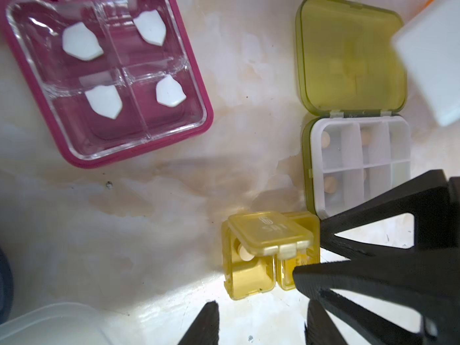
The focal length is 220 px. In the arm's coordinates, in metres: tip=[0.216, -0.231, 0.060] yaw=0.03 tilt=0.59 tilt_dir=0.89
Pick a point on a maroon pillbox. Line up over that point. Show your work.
Maroon pillbox: pixel (105, 86)
Going straight down, the gripper lands at: (239, 290)
Error right in the image ≈ -0.060 m
Error up in the image ≈ 0.096 m
Image right, in the arm's axes = (cos(yaw), sin(yaw)) = (cos(0.03), sin(0.03)) = (1.000, 0.030)
Image up, in the arm's axes = (-sin(yaw), cos(yaw)) = (-0.030, 1.000)
Move = error right · image right + error up · image up = -0.060 · (1.000, 0.030) + 0.096 · (-0.030, 1.000) = (-0.063, 0.094) m
Goal = tip + move = (0.216, -0.231) + (-0.063, 0.094) = (0.153, -0.137) m
Length of the move = √((-0.063)² + 0.094²) = 0.113 m
Lined up already (within 0.02 m)? 0.113 ≥ 0.02, so no
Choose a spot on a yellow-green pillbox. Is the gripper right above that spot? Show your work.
Yellow-green pillbox: pixel (358, 164)
Going straight down, the gripper lands at: (239, 290)
Error right in the image ≈ 0.102 m
Error up in the image ≈ 0.068 m
Image right, in the arm's axes = (cos(yaw), sin(yaw)) = (cos(0.03), sin(0.03)) = (1.000, 0.030)
Image up, in the arm's axes = (-sin(yaw), cos(yaw)) = (-0.030, 1.000)
Move = error right · image right + error up · image up = 0.102 · (1.000, 0.030) + 0.068 · (-0.030, 1.000) = (0.100, 0.071) m
Goal = tip + move = (0.216, -0.231) + (0.100, 0.071) = (0.316, -0.160) m
Length of the move = √(0.100² + 0.071²) = 0.123 m
Lined up (within 0.02 m)? 0.123 ≥ 0.02, so no
